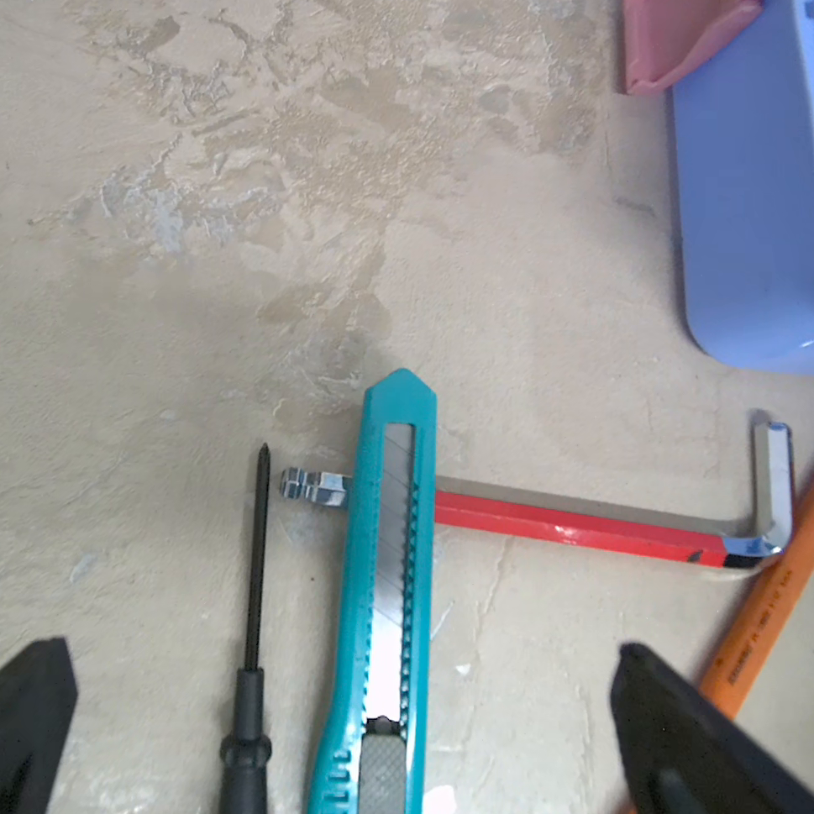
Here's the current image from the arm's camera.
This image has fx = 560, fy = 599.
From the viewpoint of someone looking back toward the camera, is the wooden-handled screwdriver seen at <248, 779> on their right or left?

right

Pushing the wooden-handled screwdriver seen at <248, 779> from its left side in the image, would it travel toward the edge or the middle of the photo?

the middle

